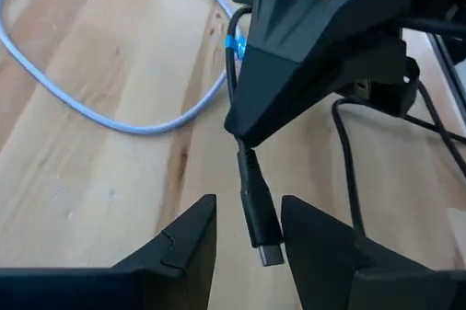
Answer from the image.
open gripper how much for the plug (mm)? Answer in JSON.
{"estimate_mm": 10}
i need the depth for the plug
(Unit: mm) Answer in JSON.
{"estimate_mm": 96}
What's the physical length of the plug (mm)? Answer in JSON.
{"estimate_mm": 45}
